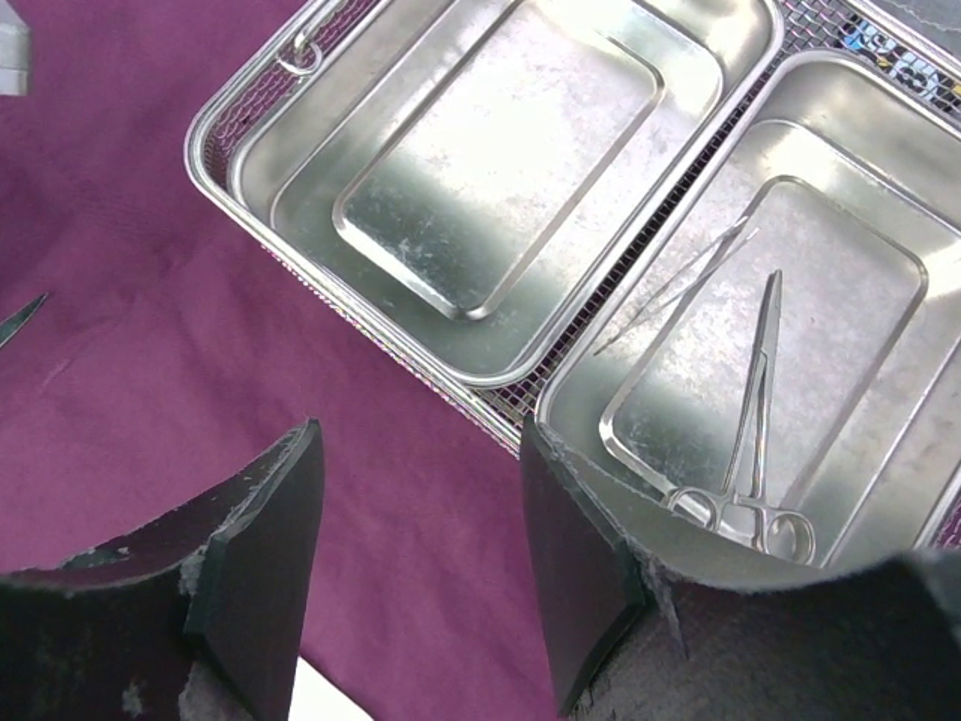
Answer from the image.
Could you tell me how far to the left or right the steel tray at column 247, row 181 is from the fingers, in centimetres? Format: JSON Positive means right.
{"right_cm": -7.7}
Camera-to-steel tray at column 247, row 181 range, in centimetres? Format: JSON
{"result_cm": 28.3}
